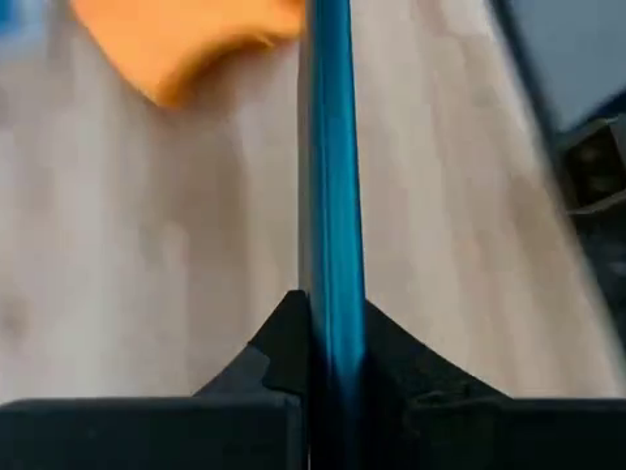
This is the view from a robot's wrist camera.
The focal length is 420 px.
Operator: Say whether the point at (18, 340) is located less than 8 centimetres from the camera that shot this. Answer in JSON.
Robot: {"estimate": false}
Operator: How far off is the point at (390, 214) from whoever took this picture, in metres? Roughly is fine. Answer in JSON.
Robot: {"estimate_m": 0.25}
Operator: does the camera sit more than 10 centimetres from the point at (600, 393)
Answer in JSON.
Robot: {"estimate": true}
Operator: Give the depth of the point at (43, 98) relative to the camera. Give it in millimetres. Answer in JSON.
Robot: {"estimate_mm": 241}
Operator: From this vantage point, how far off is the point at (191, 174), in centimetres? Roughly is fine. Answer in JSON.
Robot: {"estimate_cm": 24}
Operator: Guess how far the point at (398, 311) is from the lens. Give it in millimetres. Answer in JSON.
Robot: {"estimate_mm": 231}
